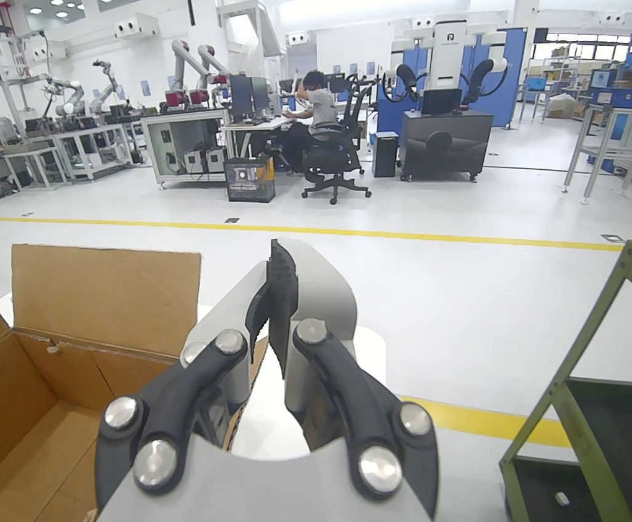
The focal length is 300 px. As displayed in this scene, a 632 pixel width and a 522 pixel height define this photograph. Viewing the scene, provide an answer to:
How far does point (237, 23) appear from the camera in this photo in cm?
502.4

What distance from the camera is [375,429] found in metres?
0.07

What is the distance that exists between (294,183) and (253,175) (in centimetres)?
63.1

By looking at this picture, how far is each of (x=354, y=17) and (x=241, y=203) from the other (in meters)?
5.41

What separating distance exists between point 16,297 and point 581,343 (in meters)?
0.97

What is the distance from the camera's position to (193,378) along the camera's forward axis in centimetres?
7.1

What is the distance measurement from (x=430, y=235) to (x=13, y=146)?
17.186 ft

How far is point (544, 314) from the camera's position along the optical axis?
4.996 ft

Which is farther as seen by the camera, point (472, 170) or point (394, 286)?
point (472, 170)

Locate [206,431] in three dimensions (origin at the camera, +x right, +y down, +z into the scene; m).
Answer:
(-0.028, 0.043, 0.071)

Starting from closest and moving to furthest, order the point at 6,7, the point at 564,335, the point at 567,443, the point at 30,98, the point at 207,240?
the point at 567,443 < the point at 564,335 < the point at 207,240 < the point at 30,98 < the point at 6,7

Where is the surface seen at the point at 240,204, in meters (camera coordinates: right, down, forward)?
(-0.761, -0.558, 2.910)

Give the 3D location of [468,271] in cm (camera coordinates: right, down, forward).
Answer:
(89.8, 6.2, 185.4)

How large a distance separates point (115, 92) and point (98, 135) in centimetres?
86.2

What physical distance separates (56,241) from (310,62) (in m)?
5.77

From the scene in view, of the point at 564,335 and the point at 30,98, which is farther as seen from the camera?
the point at 30,98

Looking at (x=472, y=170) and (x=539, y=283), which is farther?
(x=472, y=170)

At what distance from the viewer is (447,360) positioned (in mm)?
1288

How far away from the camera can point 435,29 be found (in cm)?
276.2

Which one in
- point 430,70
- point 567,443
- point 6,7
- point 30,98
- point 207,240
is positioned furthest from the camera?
point 6,7

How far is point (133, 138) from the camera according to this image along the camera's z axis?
170.44 inches

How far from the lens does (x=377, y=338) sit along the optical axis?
1.838 feet

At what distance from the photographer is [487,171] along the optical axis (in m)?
3.60
